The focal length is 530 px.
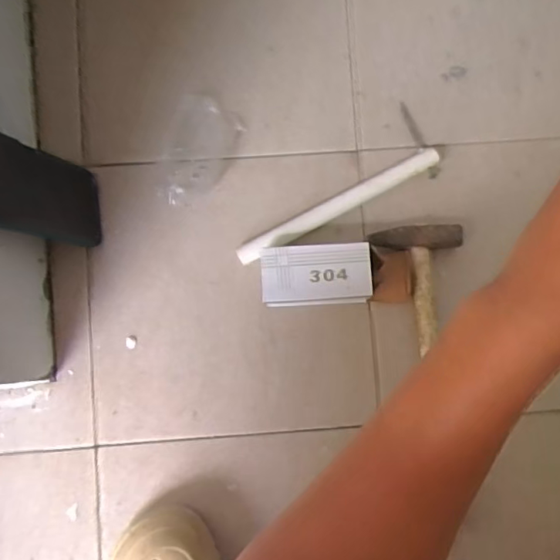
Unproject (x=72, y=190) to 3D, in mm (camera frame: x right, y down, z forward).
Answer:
(-204, -87, 548)

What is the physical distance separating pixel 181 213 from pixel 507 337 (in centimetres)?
40.3

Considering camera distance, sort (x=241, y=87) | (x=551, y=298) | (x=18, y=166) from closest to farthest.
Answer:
(x=551, y=298) < (x=18, y=166) < (x=241, y=87)

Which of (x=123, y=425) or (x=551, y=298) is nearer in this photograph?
(x=551, y=298)

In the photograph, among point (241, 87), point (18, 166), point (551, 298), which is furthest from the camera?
point (241, 87)

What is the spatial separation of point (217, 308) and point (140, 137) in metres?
0.196

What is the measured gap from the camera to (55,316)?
1.900 feet

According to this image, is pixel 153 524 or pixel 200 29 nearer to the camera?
pixel 153 524

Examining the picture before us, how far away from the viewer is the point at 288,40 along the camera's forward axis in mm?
614

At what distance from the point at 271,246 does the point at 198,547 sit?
0.301 metres

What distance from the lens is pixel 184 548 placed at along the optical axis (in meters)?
0.491

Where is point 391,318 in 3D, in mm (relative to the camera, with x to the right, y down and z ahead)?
(120, 42, 565)

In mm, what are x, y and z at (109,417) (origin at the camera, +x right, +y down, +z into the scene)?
(-175, 142, 554)

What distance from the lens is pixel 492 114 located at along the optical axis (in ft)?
1.940

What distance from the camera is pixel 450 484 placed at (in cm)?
25.7

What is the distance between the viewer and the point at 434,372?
26.1cm

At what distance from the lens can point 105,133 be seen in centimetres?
59.0

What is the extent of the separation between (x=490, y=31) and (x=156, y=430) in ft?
1.870

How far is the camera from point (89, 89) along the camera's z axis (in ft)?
1.971

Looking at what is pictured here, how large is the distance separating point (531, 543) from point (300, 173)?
461mm

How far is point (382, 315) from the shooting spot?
0.566 m

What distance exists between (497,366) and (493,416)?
0.090 feet

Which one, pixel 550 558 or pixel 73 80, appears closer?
pixel 550 558
